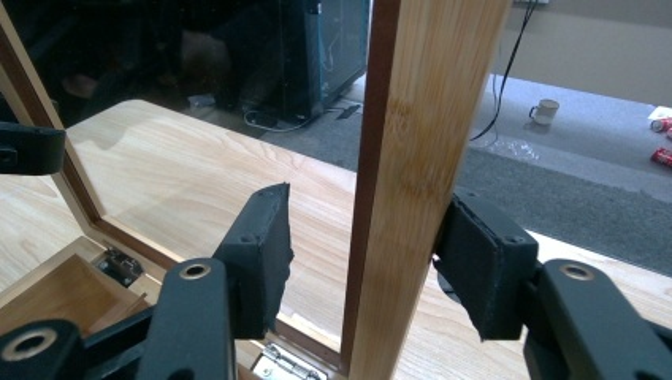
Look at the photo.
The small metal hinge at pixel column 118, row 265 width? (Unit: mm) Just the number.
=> 15
